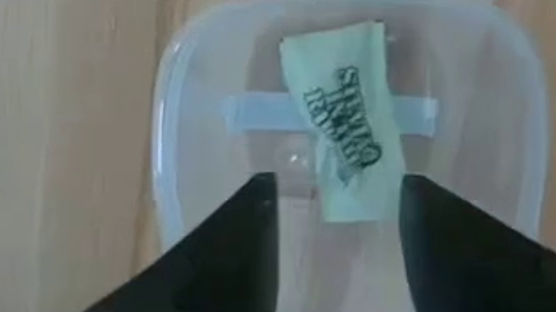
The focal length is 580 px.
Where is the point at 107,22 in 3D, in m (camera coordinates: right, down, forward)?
(-0.051, -0.040, 0.171)

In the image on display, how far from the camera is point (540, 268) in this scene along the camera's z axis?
70mm

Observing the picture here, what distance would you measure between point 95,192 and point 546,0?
0.503 feet

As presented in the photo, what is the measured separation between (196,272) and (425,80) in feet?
0.409

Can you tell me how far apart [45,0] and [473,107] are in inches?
5.31

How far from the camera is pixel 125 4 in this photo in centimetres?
16.9

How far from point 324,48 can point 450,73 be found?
4.1 centimetres

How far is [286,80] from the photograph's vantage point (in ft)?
0.561

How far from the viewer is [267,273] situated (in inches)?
3.43

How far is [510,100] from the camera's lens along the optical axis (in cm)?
17.8

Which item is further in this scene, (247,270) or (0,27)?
(0,27)

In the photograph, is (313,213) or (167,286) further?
(313,213)

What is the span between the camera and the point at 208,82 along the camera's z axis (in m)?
0.177

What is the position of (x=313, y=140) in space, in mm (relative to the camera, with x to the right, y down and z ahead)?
(11, -5, 180)

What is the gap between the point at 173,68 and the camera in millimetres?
175

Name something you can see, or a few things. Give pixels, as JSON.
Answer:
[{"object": "clear cup", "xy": [231, 201]}]

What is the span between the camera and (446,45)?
0.565 feet

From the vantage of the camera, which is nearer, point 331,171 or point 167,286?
point 167,286
